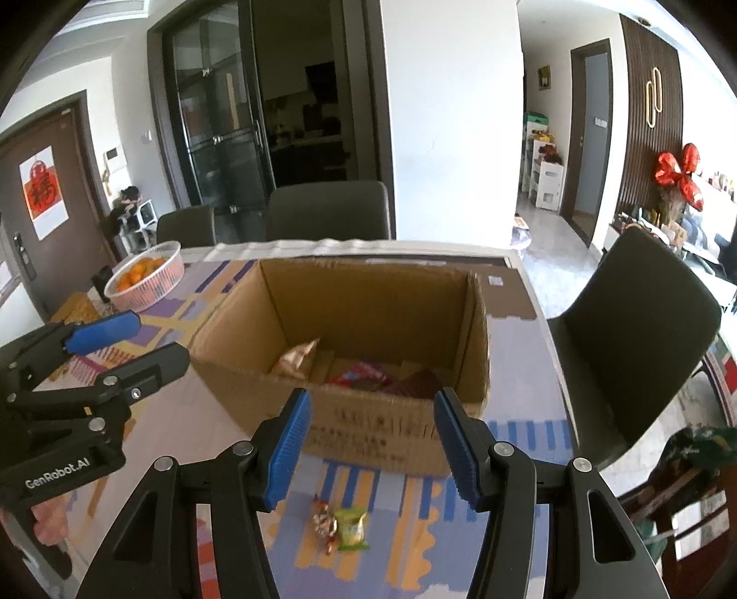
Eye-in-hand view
Is the tan crinkled bag @ (297, 357) nearer to the camera than the green-yellow packet @ (351, 529), or the other way round?
Answer:
the green-yellow packet
camera to the red-gold foil candy @ (324, 521) distance pls
Use inches. A rough figure will do.
Answer:
8 in
What's the distance to the red packet @ (359, 373) from the camera position? Use inches. A rough figure will do.
Answer:
13 in
Say the depth of the dark packet @ (417, 385). Use inches. A rough figure will do.
Answer:
12 in
What's the camera's distance to the spot at pixel (346, 517)? Use inches. A rough figure will do.
Answer:
9 in
How much distance lies between the tan crinkled bag @ (297, 357) and the red packet @ (359, 373), point to point? Use inches. A rough figure will do.
Answer:
3 in
